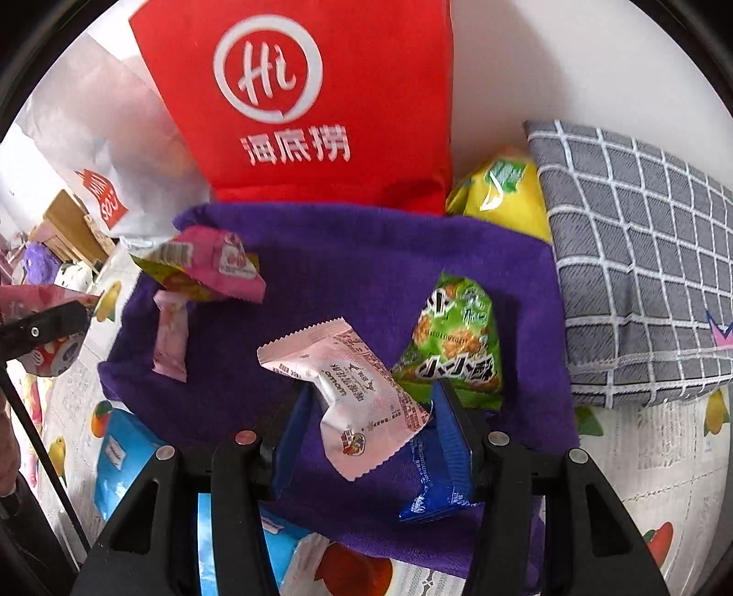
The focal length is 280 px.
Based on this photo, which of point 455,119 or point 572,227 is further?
point 455,119

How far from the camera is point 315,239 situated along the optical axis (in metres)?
0.229

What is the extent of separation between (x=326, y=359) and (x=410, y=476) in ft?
0.287

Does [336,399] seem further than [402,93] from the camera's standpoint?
No

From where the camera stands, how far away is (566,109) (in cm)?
16.4

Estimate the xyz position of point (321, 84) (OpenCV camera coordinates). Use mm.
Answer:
(-31, -137, 128)

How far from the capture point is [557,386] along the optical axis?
0.409 feet

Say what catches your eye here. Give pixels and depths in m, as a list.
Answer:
- blue packet (435, 482): 0.116 m
- purple cloth (348, 275): 0.212 m
- yellow packet (504, 192): 0.184 m
- small pink wrapper (171, 339): 0.177 m
- pale pink wrapped snack (353, 394): 0.096 m
- green packet (458, 339): 0.136 m

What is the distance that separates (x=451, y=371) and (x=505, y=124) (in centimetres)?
23.6

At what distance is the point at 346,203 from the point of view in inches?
8.29

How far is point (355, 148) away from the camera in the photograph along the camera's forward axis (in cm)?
16.7

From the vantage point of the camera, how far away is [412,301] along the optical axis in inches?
7.61

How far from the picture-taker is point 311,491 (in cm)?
13.4

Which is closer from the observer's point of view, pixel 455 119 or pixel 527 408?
pixel 527 408

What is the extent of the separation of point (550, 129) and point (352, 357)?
0.781 feet

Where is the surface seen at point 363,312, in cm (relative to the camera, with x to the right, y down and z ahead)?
(-0.6, 0.1, 19.5)

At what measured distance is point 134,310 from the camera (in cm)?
19.0

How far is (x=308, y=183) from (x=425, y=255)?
10.9 centimetres
